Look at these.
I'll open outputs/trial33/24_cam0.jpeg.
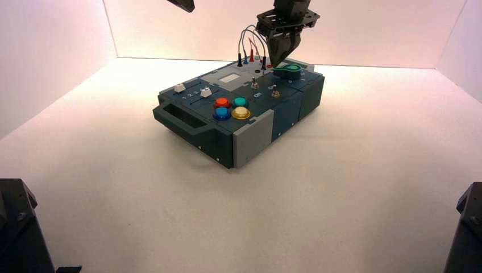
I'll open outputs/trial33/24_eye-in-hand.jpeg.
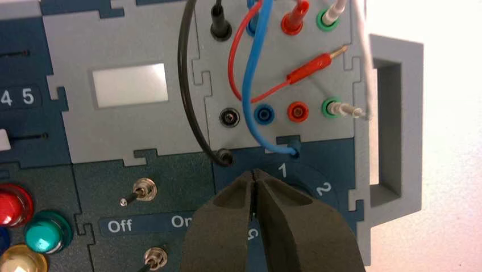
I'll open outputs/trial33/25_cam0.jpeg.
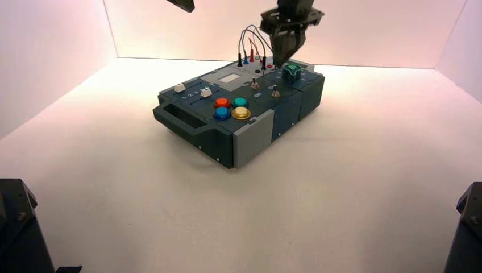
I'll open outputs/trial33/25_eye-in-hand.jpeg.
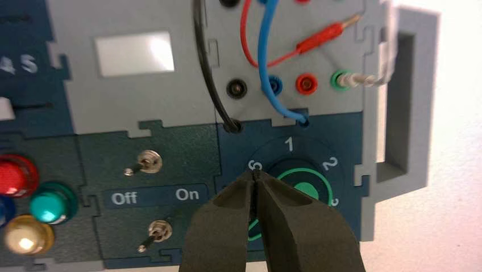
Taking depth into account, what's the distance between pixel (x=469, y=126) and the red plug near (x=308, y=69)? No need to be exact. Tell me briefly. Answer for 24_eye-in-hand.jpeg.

roughly 22 cm

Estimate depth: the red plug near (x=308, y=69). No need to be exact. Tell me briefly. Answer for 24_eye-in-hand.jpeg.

15 cm or so.

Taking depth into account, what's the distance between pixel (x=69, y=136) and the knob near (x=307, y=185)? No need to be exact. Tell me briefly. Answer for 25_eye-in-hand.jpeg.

Roughly 17 cm in a straight line.

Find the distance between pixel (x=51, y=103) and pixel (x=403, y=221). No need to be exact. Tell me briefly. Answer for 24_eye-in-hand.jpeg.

~35 cm

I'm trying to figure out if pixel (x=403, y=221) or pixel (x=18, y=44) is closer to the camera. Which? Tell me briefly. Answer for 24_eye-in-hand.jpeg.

Pixel (x=18, y=44) is nearer the lens.

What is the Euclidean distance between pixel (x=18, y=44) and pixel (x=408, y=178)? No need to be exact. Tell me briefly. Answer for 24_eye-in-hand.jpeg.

28 cm

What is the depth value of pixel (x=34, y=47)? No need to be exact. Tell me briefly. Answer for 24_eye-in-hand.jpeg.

Around 16 cm.

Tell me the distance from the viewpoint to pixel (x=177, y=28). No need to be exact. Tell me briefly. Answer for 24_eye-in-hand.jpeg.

Roughly 16 cm.

